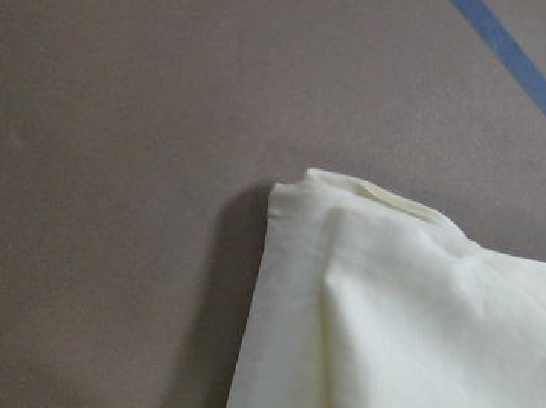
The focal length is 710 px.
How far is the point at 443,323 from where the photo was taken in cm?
19.4

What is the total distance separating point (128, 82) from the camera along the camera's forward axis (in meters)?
0.194

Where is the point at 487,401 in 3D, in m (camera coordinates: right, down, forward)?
(0.060, 0.056, 0.197)

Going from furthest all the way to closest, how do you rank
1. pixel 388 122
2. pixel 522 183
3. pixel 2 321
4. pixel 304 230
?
pixel 522 183 > pixel 388 122 > pixel 304 230 > pixel 2 321

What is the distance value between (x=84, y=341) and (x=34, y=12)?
86 millimetres

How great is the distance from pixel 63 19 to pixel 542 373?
16.5 centimetres

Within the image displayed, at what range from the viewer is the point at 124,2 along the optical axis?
0.196 m

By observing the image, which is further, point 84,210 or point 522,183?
point 522,183

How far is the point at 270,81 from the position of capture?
212mm

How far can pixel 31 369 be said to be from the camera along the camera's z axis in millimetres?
177

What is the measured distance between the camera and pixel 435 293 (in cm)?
19.3

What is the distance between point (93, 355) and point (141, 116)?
6.6cm

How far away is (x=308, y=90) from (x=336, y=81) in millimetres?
10

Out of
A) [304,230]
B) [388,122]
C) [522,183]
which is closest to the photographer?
[304,230]

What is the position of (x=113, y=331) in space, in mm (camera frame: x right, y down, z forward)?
(-43, 34, 186)

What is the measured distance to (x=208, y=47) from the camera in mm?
205

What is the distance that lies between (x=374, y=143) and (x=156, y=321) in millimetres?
89

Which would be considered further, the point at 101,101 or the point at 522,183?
the point at 522,183

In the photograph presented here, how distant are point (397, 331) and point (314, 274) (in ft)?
0.088

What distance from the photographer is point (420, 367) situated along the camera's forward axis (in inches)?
7.48

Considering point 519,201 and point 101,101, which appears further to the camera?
point 519,201

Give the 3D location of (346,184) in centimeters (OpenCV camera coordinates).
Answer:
(2.2, -0.6, 21.3)

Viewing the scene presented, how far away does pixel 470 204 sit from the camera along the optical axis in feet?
0.786
